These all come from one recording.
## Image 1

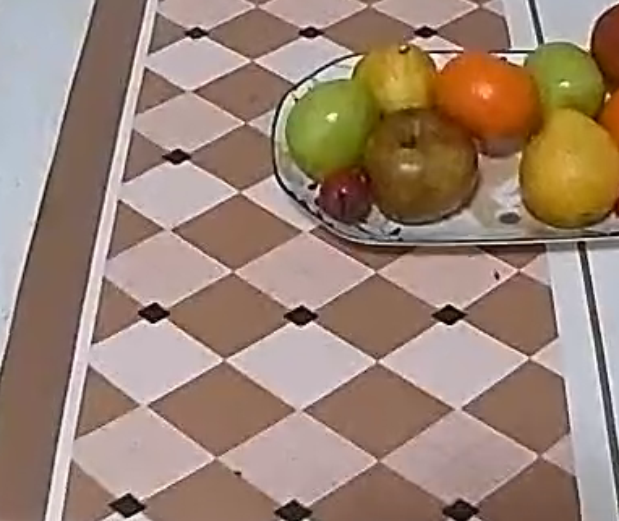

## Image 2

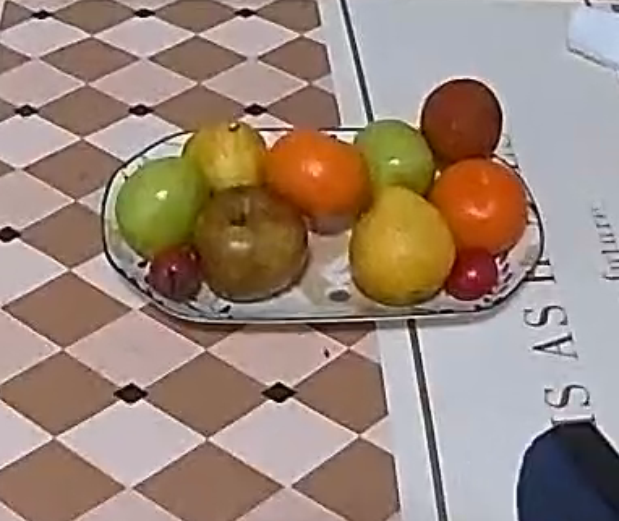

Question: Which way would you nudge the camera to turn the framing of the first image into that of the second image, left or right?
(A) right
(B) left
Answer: (A) right

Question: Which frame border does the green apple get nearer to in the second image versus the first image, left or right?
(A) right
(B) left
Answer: (B) left

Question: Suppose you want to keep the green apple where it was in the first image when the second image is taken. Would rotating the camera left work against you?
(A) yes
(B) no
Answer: (B) no

